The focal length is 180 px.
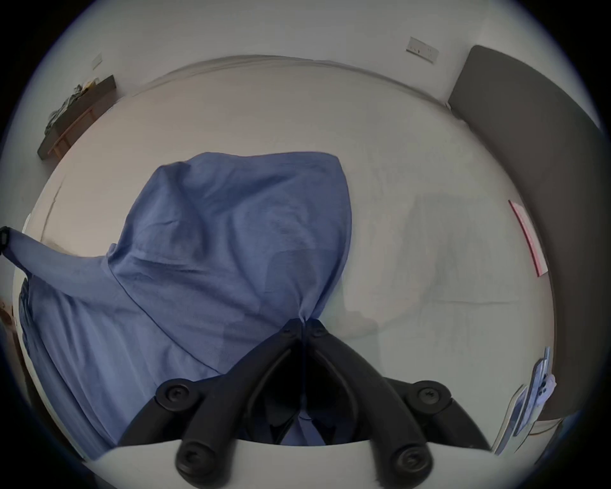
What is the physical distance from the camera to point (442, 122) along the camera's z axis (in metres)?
0.367

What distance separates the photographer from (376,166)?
18.8 cm

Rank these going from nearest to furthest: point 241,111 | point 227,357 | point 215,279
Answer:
point 227,357 → point 215,279 → point 241,111

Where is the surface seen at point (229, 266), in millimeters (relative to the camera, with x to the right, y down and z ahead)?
(-54, 16, 121)

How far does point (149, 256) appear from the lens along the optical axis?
0.374 feet

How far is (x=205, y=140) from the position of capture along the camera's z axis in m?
0.184

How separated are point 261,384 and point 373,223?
143 mm

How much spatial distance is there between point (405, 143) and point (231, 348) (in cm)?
33.5

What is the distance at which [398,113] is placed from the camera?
0.302 meters

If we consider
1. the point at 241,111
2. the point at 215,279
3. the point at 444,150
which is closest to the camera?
the point at 215,279

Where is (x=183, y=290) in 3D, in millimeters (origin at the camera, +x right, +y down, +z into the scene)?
(-89, 33, 110)

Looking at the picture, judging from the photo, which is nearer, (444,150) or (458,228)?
(458,228)

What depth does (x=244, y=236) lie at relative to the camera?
13.2 centimetres

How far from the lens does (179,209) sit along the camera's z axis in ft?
0.425

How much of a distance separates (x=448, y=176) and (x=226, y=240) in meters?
0.314

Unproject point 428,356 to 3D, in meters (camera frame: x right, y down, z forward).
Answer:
(0.100, 0.091, 0.106)

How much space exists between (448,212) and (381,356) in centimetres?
18.4

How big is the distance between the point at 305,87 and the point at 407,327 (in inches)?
18.40

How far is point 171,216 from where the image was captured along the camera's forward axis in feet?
0.413

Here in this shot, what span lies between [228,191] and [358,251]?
4.76 inches

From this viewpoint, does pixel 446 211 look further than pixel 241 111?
No

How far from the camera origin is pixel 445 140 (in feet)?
0.940

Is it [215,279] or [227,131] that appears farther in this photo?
[227,131]
